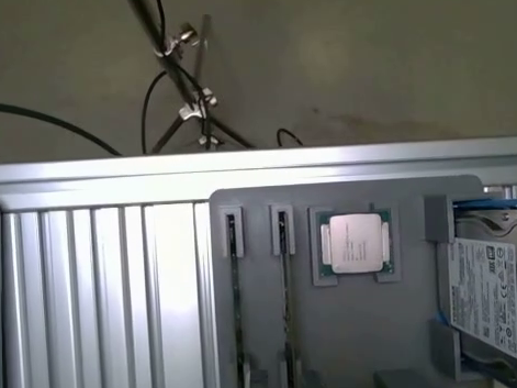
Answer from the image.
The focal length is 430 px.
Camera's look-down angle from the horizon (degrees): 85
